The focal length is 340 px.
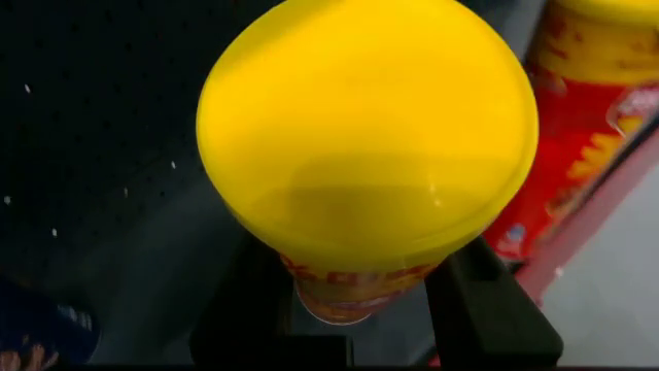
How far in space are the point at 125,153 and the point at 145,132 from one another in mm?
29

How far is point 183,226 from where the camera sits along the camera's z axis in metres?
0.359

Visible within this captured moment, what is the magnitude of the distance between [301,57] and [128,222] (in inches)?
14.74

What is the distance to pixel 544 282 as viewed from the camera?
0.920 ft

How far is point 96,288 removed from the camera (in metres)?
0.324

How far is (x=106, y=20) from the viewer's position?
0.264m

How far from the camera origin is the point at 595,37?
145mm

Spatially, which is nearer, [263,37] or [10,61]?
[263,37]

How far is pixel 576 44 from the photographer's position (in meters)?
0.152

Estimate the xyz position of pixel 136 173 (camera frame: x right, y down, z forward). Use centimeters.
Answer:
(-20.3, -2.2, 34.5)

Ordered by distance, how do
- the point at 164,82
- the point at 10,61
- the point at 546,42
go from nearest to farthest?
the point at 546,42 → the point at 10,61 → the point at 164,82

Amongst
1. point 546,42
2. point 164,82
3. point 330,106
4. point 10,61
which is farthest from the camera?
point 164,82

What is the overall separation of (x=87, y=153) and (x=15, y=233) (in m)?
0.102

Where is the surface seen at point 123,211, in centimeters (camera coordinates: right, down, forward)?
(-22.4, 1.8, 35.8)

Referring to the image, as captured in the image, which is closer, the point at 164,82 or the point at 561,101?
the point at 561,101

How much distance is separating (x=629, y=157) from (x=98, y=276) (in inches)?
21.47

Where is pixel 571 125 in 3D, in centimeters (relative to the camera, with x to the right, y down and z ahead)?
(12.9, -3.8, 17.8)

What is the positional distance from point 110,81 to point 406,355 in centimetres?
33.3

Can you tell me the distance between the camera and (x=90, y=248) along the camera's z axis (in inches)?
13.96

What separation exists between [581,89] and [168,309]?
0.340 metres

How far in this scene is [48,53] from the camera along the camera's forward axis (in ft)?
0.837

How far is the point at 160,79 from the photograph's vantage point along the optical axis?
311 millimetres

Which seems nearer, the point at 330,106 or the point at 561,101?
the point at 330,106
